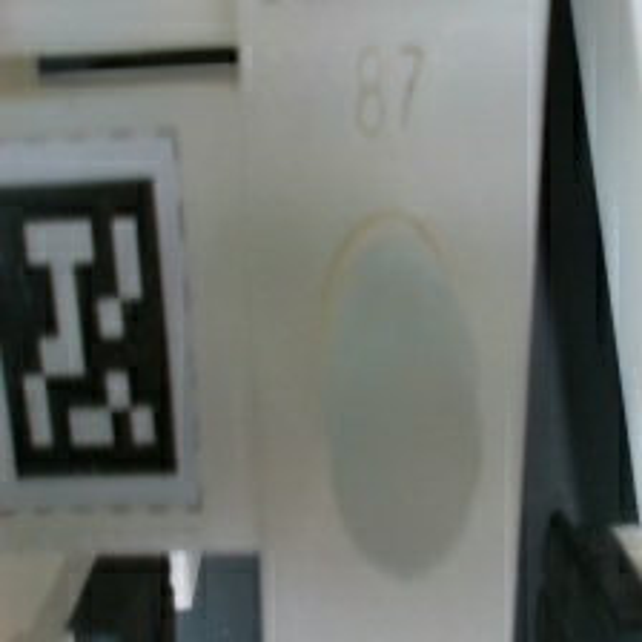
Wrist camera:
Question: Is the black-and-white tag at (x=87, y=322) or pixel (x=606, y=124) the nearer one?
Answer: black-and-white tag at (x=87, y=322)

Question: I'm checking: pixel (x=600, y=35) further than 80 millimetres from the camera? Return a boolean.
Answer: true

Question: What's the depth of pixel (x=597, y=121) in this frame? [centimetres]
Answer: 13.0

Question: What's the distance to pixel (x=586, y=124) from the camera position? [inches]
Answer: 5.4

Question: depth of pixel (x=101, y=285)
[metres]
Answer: 0.052

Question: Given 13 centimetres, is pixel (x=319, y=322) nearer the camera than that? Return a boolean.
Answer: true

